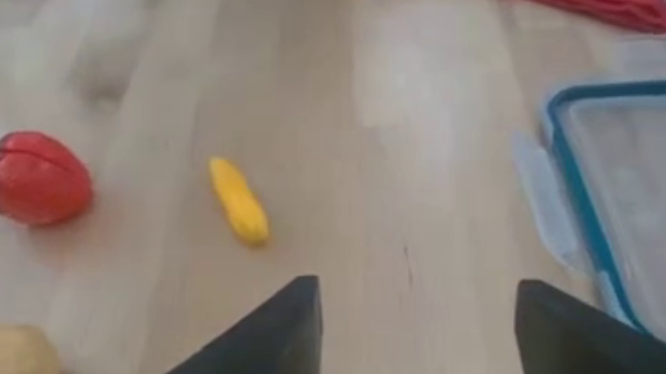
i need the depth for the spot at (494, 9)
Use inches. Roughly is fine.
16
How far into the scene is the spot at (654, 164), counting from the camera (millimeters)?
282
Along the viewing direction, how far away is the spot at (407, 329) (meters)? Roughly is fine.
0.24
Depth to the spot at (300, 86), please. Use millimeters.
366
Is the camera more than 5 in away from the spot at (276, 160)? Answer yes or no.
Yes.
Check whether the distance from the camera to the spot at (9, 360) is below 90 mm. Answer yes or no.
No.
